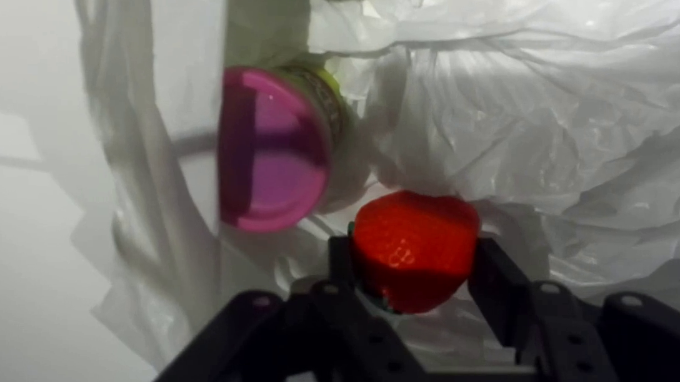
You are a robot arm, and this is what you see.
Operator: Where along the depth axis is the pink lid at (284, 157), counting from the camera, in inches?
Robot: ~5.1 inches
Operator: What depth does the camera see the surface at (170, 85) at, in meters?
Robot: ~0.105 meters
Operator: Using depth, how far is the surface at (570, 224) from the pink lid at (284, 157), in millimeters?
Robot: ~107 millimeters
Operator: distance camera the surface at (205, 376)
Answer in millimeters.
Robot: ~89 millimeters
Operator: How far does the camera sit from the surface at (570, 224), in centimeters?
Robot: ~16.5 centimeters
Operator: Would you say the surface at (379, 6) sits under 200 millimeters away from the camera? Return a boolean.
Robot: true
